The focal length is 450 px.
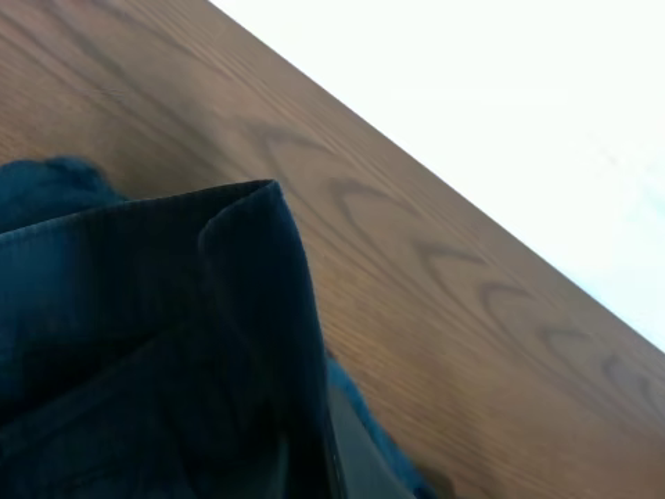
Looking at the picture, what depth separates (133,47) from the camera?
13.12 inches

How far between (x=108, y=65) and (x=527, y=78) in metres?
0.335

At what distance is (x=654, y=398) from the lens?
64.3 centimetres

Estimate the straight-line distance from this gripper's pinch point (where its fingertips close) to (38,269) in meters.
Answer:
0.193

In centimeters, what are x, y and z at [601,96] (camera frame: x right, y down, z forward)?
(22.4, -12.8, 38.7)

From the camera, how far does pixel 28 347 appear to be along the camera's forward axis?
21.9 cm

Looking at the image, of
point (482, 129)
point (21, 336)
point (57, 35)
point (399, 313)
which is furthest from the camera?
point (482, 129)

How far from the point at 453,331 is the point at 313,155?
0.216 metres

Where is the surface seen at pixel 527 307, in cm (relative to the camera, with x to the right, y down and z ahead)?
(22.3, 6.6, 53.2)

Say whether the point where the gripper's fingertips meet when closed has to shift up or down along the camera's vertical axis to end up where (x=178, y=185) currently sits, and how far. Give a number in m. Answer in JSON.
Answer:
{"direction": "up", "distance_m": 0.081}

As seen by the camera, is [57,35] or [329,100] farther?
[329,100]

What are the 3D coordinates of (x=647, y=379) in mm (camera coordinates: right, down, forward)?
(439, 181, 649)

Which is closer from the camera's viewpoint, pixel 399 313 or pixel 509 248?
pixel 399 313

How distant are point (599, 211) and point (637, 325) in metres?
0.263

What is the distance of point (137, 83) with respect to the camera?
1.069ft

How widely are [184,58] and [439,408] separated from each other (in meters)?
0.368

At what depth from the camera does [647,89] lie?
0.373 metres

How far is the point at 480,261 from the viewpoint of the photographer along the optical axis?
50.6 centimetres

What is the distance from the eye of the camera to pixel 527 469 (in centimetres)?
44.7

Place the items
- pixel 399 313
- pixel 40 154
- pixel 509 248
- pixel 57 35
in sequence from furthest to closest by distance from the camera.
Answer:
pixel 509 248 > pixel 399 313 > pixel 57 35 > pixel 40 154

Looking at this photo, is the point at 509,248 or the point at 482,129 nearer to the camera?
the point at 482,129

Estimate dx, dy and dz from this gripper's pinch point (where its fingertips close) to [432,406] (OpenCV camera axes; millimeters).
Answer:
(94, 104, 304)

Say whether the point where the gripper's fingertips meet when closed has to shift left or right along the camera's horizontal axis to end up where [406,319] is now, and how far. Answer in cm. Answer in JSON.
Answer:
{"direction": "right", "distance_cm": 7.3}

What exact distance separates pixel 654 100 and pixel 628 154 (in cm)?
6.0

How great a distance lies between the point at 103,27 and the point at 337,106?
21.6 centimetres

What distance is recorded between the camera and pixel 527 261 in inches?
22.13

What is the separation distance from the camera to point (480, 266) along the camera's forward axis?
19.76 inches
